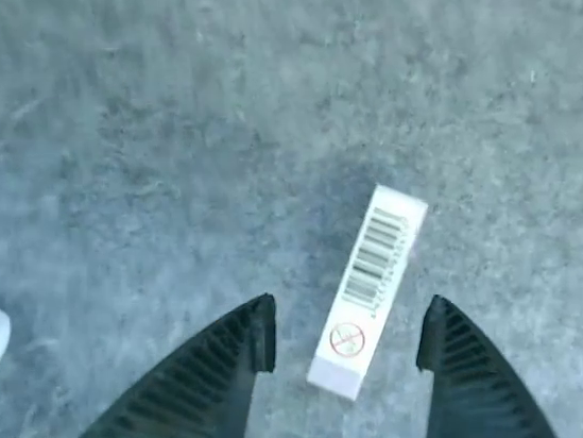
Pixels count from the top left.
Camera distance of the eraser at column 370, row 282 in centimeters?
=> 13.4
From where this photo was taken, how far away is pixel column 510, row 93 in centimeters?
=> 14.1
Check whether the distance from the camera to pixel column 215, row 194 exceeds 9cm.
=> Yes
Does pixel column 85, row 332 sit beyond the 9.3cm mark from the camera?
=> Yes
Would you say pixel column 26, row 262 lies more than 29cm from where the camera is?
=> No
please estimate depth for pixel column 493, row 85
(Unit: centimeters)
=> 14.2
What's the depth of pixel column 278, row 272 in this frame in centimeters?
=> 15.3
